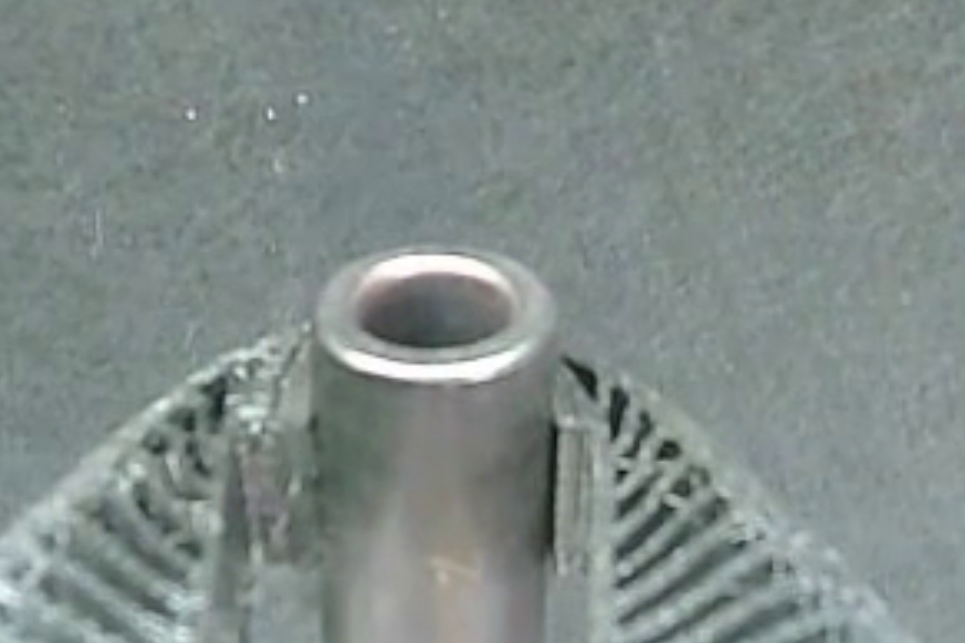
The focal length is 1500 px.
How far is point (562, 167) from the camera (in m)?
0.25
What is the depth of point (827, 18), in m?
0.26
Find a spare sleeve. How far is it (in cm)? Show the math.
Location: (436, 538)
Endpoints: (310, 493), (552, 501)
Span in the image = √((552 - 310)² + (501 - 493)²) = 242 px
Real span ≈ 2.0 cm
Distance from the camera = focal length × real span / span in the image = 1500 × 2.0 / 242 = 12.4 cm
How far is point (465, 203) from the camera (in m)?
0.25
